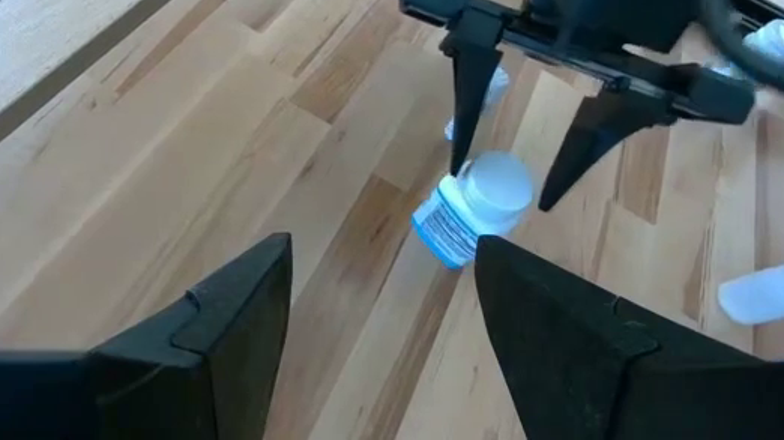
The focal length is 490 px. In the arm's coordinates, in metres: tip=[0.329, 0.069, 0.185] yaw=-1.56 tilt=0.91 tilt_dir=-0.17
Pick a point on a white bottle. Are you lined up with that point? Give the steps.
White bottle: pixel (781, 292)
Going straight down, the gripper lands at: (292, 384)
Gap right in the picture ≈ 0.331 m
Gap up in the picture ≈ 0.060 m
Picture right, in the arm's axes = (cos(yaw), sin(yaw)) = (cos(-1.56), sin(-1.56)) = (0.011, -1.000)
Picture up, in the arm's axes = (-sin(yaw), cos(yaw)) = (1.000, 0.011)
Move = gap right × picture right + gap up × picture up = 0.331 × (0.011, -1.000) + 0.060 × (1.000, 0.011) = (0.064, -0.330) m
New position = tip + move = (0.329, 0.069) + (0.064, -0.330) = (0.393, -0.261) m
Length of the move = √(0.064² + (-0.330)²) = 0.336 m
Lined up (within 0.02 m)? 0.336 ≥ 0.02, so no
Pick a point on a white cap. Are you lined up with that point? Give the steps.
White cap: pixel (493, 179)
Going straight down, the gripper lands at: (292, 384)
Gap right in the picture ≈ 0.101 m
Gap up in the picture ≈ 0.101 m
Picture right, in the arm's axes = (cos(yaw), sin(yaw)) = (cos(-1.56), sin(-1.56)) = (0.011, -1.000)
Picture up, in the arm's axes = (-sin(yaw), cos(yaw)) = (1.000, 0.011)
Move = gap right × picture right + gap up × picture up = 0.101 × (0.011, -1.000) + 0.101 × (1.000, 0.011) = (0.102, -0.100) m
New position = tip + move = (0.329, 0.069) + (0.102, -0.100) = (0.431, -0.031) m
Length of the move = √(0.102² + (-0.100)²) = 0.143 m
Lined up (within 0.02 m)? 0.143 ≥ 0.02, so no
